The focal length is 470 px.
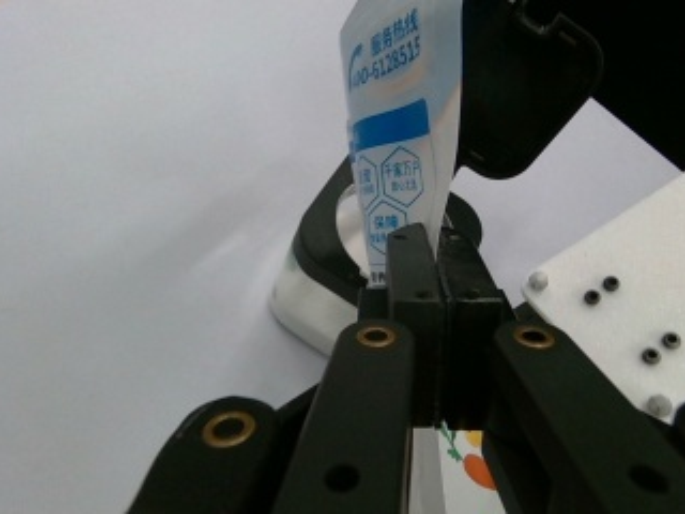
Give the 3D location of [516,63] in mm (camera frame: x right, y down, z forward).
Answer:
(72, -80, 185)

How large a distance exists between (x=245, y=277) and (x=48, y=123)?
0.458 ft

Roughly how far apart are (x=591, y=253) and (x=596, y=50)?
0.090 m

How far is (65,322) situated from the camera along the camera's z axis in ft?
0.731

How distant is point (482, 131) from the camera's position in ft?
0.680

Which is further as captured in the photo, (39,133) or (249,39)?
(249,39)

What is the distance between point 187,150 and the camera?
0.287 m

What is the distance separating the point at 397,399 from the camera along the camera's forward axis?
60 mm

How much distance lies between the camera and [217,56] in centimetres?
33.1

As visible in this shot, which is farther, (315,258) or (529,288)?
(315,258)

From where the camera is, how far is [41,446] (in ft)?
0.649

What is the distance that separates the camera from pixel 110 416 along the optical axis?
8.25 inches

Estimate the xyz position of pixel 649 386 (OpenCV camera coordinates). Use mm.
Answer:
(80, 34, 115)

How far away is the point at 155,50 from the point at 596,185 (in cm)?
36.4

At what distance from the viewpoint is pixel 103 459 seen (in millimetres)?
201

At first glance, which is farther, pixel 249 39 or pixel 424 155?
pixel 249 39

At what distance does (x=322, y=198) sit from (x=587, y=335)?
115 mm

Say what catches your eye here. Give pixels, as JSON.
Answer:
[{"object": "pouch", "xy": [397, 161]}]
